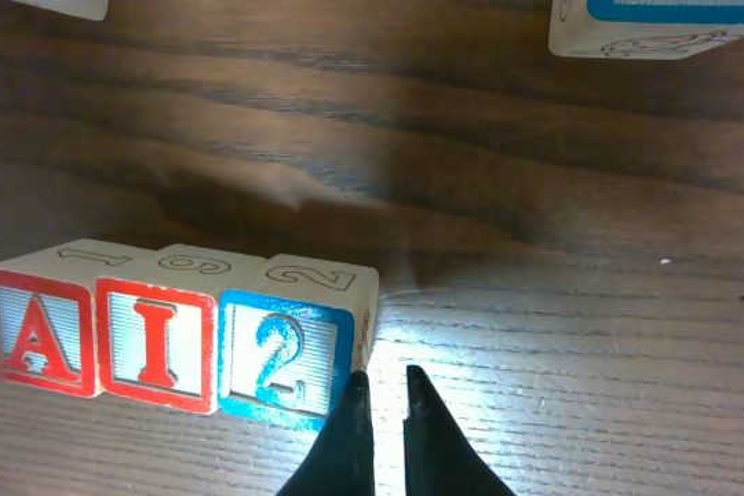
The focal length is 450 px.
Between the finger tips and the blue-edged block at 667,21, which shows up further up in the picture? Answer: The blue-edged block at 667,21.
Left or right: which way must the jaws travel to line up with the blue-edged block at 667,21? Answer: Right.
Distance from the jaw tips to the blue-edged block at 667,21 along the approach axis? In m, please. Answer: Roughly 0.006 m.
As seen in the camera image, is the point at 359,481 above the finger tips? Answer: No.
